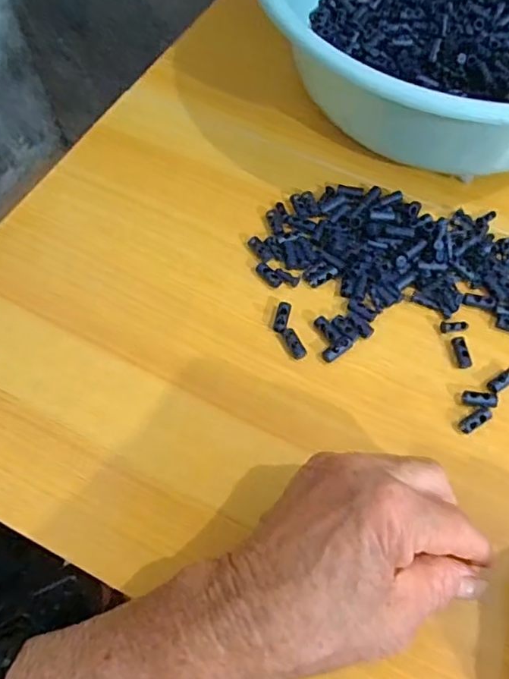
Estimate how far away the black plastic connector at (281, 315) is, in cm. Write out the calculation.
Endpoints: (285, 301), (278, 333)
Actual span ≈ 1.9 cm
Span in pixels = √((285 - 278)² + (333 - 301)²) = 33 px
Focal length ≈ 550 px
Depth = focal length · actual span / span in pixels = 550 · 1.9 / 33 = 31.7 cm
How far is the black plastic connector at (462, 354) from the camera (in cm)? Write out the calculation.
Endpoints: (455, 337), (465, 368)
Actual span ≈ 2.0 cm
Span in pixels = √((465 - 455)² + (368 - 337)²) = 33 px
Depth = focal length · actual span / span in pixels = 550 · 2.0 / 33 = 33.3 cm
